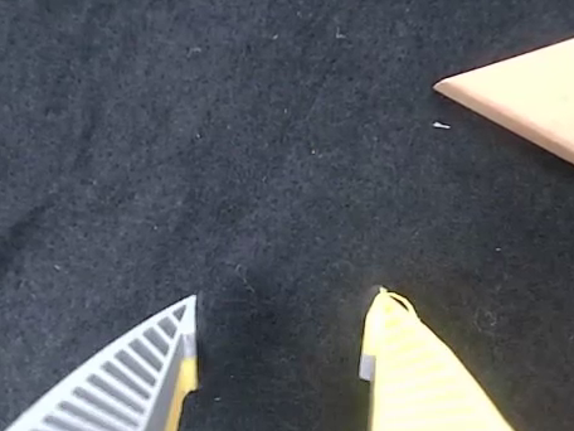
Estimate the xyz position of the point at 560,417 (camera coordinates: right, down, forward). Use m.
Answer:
(0.068, 0.051, 0.150)

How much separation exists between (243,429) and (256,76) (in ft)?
0.286

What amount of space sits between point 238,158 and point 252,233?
0.062 ft

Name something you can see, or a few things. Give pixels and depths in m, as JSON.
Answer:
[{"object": "small tan triangle", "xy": [540, 103], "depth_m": 0.144}]

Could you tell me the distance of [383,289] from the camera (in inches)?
5.72

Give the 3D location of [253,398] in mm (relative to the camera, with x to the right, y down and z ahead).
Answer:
(-8, 45, 141)

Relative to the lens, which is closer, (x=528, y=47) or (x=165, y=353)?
(x=165, y=353)

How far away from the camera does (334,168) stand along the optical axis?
0.144m

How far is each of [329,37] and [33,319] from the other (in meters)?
0.100

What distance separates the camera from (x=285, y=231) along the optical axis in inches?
5.61

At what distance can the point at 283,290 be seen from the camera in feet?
0.466

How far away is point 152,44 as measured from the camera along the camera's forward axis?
0.457 feet

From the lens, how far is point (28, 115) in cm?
13.5

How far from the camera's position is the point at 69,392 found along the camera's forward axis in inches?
3.60

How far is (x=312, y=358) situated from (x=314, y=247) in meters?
0.027

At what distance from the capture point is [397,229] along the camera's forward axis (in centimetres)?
14.6

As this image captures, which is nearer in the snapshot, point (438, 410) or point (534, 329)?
point (438, 410)
